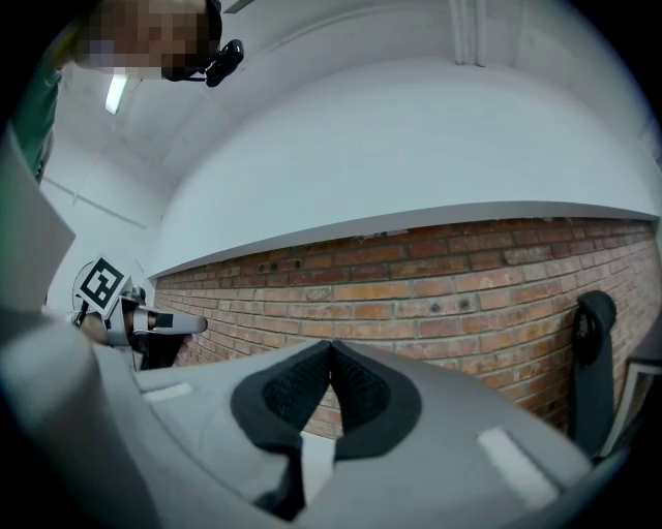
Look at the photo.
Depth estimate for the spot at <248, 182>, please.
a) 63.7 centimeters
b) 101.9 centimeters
a)
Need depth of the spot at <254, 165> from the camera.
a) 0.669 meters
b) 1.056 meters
a)
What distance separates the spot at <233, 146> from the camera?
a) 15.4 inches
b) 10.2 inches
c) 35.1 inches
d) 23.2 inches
c)
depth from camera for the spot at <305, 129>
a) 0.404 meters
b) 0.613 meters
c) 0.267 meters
b)
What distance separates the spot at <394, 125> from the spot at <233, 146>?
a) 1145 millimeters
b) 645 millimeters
a)
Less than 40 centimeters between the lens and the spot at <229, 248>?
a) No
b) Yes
a)
